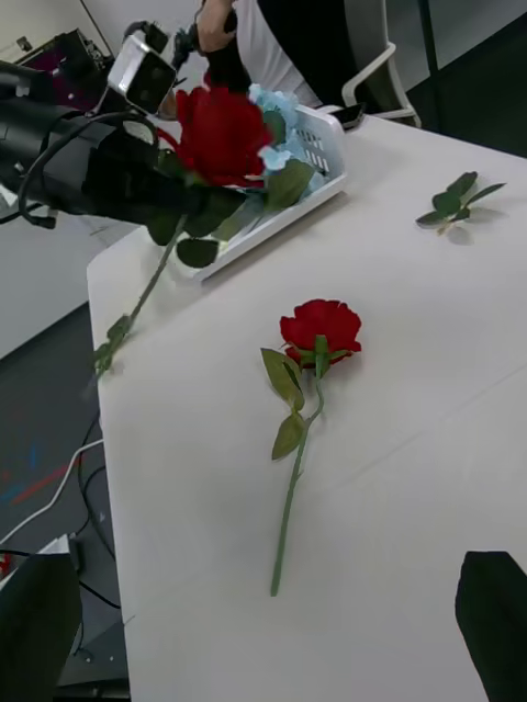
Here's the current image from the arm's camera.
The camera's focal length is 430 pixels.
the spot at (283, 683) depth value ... 13.3 inches
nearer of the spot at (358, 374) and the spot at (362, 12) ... the spot at (358, 374)
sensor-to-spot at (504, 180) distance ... 23.6 inches
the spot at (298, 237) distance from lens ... 29.0 inches
